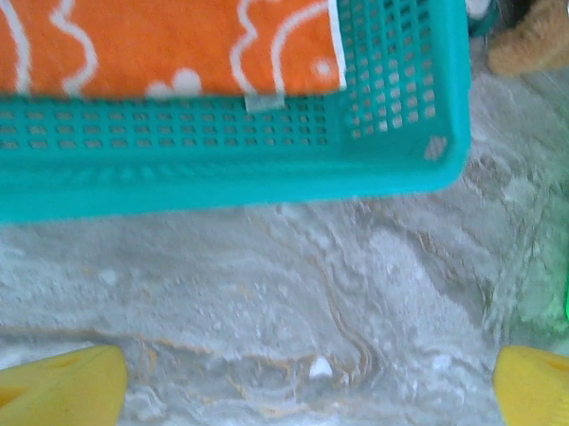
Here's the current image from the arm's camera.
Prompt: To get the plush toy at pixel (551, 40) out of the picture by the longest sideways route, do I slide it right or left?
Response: left

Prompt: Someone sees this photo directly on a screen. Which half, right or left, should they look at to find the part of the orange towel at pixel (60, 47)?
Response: left

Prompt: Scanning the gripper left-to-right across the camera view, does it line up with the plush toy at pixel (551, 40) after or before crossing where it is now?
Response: after

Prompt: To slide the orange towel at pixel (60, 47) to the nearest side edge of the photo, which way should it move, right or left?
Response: left

